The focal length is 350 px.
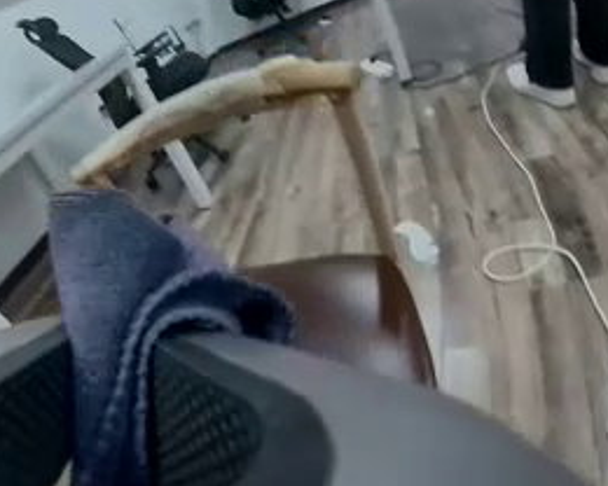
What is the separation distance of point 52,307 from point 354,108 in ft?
4.75

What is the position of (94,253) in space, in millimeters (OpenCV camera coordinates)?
(-53, 5, 84)

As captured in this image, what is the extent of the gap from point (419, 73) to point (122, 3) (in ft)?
7.49

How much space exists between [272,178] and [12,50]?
1.62 meters

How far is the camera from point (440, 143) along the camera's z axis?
1.29 metres

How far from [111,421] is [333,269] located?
441 mm

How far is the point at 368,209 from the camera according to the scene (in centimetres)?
46.4

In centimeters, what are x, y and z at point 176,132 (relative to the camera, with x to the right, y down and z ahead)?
(-15.6, -14.2, 42.7)

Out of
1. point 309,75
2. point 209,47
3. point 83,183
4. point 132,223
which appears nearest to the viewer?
point 132,223

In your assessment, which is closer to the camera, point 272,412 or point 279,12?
point 272,412

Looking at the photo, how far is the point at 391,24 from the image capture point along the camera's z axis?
1.46 m

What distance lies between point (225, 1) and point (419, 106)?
99.65 inches

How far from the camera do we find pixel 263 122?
6.131ft

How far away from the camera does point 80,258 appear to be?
0.08 m

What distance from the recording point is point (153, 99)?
3.697 ft

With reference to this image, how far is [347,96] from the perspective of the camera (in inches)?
13.73

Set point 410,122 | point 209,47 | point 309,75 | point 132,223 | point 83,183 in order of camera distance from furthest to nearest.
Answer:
point 209,47, point 410,122, point 83,183, point 309,75, point 132,223

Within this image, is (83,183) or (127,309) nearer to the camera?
(127,309)

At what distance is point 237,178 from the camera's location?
1557 millimetres

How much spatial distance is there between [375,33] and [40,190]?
2.30 m

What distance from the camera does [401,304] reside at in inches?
18.01

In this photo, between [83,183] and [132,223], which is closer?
[132,223]

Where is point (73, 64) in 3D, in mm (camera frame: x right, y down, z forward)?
(-1033, -848, 1289)
